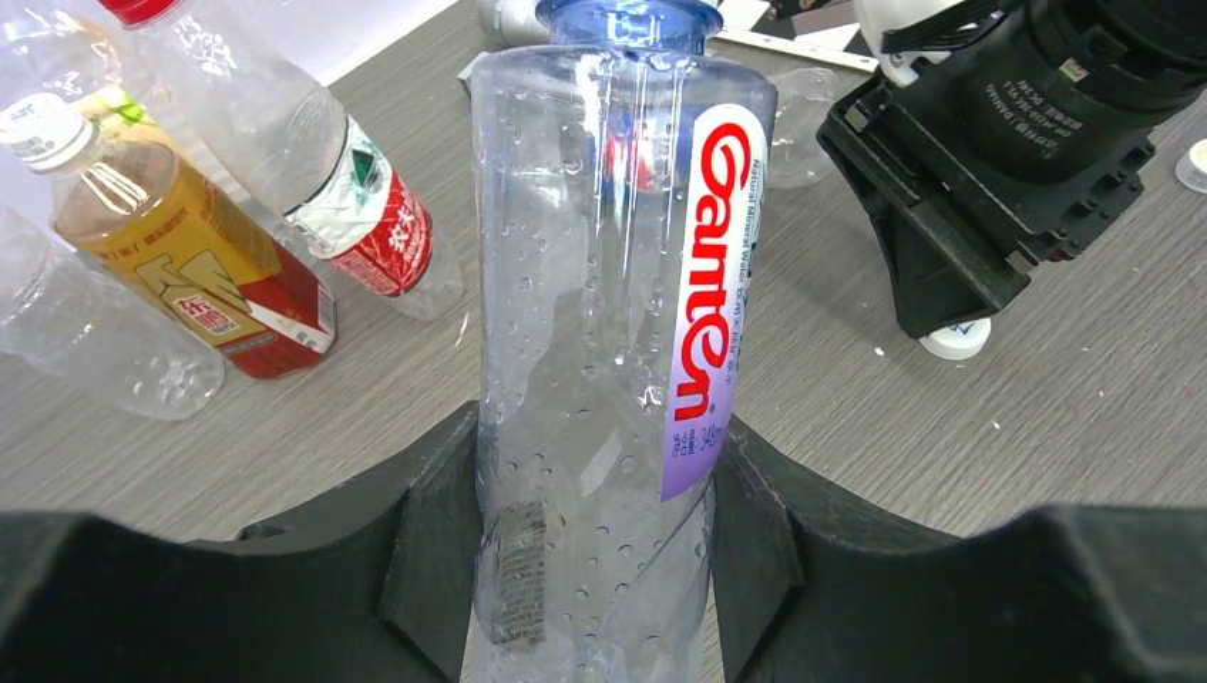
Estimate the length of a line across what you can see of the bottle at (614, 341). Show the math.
True span ≈ 4.6 cm
Opposite edges: (484, 341), (739, 341)
Span in the image = 739 - 484 = 255 px
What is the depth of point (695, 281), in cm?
10.2
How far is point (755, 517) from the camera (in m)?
0.093
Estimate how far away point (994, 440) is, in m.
0.283
